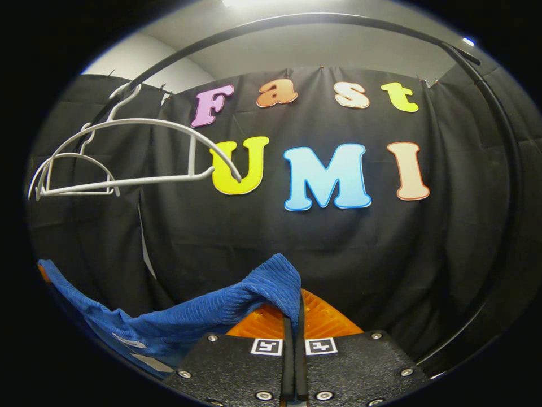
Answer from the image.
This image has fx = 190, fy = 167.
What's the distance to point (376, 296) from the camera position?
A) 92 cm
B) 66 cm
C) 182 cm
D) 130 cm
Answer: B
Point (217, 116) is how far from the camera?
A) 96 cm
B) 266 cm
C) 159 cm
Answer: A
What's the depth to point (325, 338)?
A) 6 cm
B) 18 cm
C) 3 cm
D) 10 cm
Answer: A
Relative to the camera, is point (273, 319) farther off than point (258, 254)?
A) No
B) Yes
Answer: A
